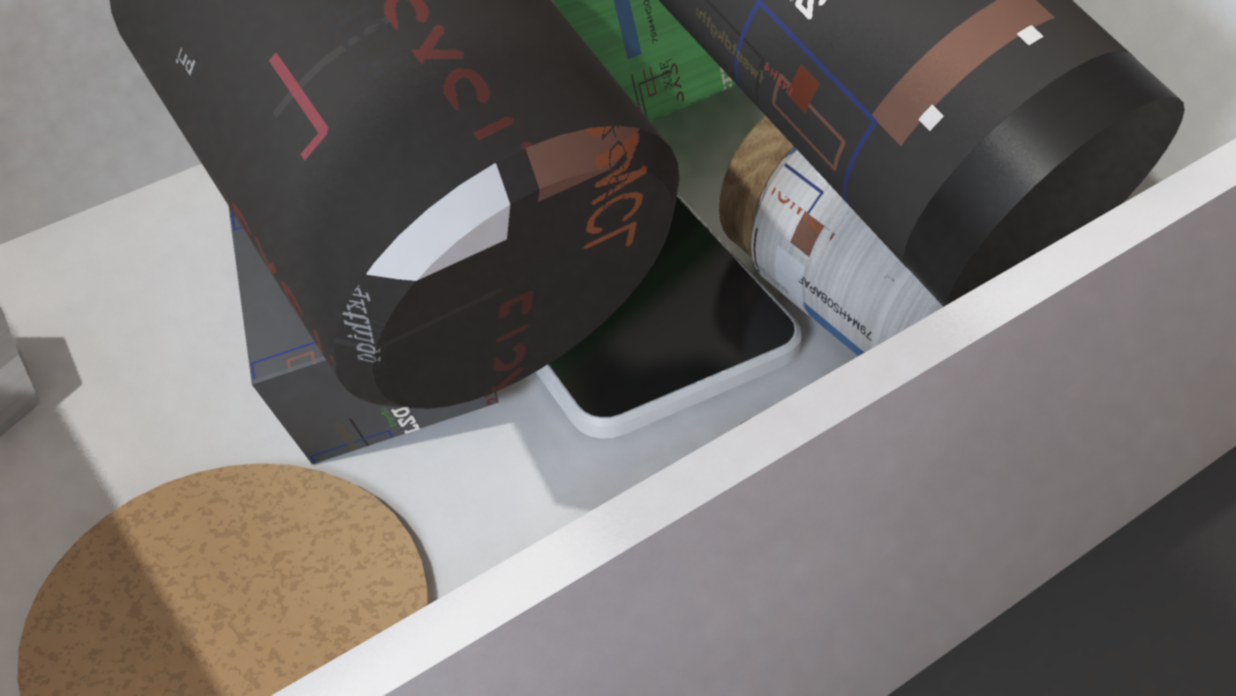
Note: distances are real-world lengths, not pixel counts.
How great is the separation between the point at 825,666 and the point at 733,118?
0.808 feet

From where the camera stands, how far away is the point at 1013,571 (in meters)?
0.35

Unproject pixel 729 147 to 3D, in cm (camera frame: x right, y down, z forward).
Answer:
(3.9, -6.9, 49.1)

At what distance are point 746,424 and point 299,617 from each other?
0.16 metres

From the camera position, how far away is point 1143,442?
0.35 meters

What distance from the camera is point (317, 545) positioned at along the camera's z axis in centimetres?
36.9

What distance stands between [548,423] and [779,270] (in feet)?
0.26

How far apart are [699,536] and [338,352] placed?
95mm

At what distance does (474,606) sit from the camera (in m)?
0.22

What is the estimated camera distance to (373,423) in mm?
385

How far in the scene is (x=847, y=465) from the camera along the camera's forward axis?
10.14 inches

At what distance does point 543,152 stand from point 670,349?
14.3 cm

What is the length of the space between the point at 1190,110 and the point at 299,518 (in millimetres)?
281

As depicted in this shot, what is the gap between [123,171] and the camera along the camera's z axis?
0.47 metres

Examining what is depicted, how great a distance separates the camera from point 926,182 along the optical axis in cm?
30.7

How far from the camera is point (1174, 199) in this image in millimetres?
287

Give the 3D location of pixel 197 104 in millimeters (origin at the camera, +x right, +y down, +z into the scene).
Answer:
(-92, -53, 310)

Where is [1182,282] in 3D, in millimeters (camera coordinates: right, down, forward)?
(120, -14, 303)

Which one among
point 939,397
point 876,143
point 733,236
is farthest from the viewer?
point 733,236

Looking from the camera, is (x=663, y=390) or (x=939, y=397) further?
(x=663, y=390)

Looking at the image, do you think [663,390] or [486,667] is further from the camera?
[663,390]

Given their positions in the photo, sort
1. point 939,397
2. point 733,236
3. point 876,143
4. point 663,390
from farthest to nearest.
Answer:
point 733,236 → point 663,390 → point 876,143 → point 939,397
